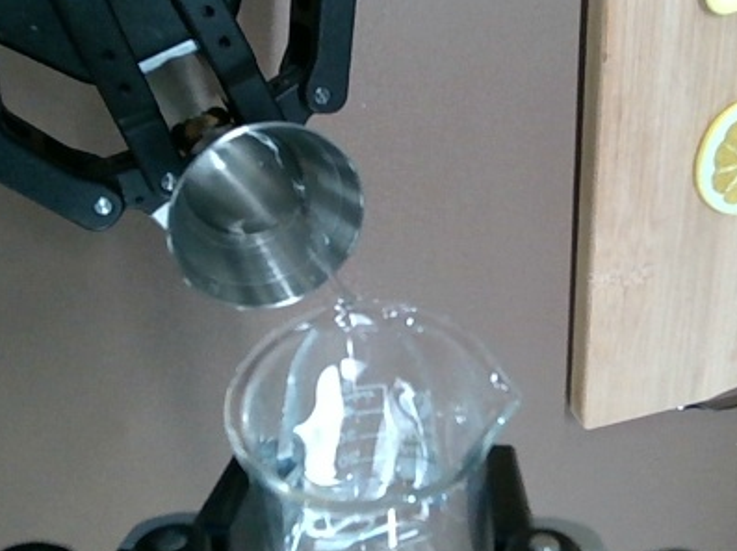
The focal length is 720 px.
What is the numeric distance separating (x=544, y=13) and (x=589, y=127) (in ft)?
0.177

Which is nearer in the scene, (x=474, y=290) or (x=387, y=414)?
(x=387, y=414)

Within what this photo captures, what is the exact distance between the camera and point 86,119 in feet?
0.902

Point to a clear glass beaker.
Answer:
[362,416]

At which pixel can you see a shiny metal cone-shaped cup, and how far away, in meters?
(268, 221), 0.151 meters

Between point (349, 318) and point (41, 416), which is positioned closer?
point (349, 318)

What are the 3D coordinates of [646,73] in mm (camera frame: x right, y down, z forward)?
(120, -87, 296)

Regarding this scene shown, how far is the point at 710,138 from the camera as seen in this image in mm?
313

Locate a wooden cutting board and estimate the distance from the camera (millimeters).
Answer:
(645, 145), 312 millimeters

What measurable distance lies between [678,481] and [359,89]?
0.325m

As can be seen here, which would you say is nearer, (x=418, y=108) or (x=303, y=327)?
(x=303, y=327)

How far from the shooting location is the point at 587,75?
0.303 m

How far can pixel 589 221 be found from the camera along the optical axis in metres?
0.329

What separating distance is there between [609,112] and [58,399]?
270mm

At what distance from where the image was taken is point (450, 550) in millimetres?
146

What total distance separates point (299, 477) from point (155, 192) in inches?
2.80

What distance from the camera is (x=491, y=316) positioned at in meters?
0.356

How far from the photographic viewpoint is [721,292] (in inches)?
14.25

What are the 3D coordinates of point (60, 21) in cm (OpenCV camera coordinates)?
(-6.0, -5.0, 14.2)

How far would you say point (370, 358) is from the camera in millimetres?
158
